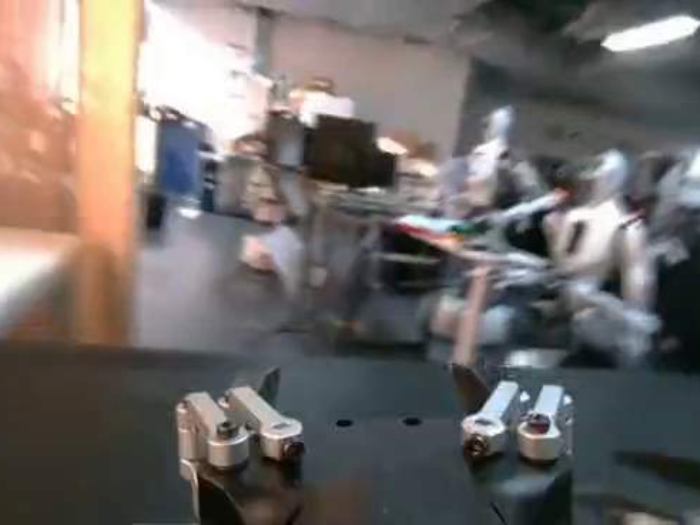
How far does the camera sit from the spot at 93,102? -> Around 1.10 m.
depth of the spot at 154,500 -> Around 0.36 m.
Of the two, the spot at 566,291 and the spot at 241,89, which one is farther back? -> The spot at 241,89.
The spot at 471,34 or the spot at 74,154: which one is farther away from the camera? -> The spot at 471,34.
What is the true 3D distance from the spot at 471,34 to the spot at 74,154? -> Around 7.10 m.
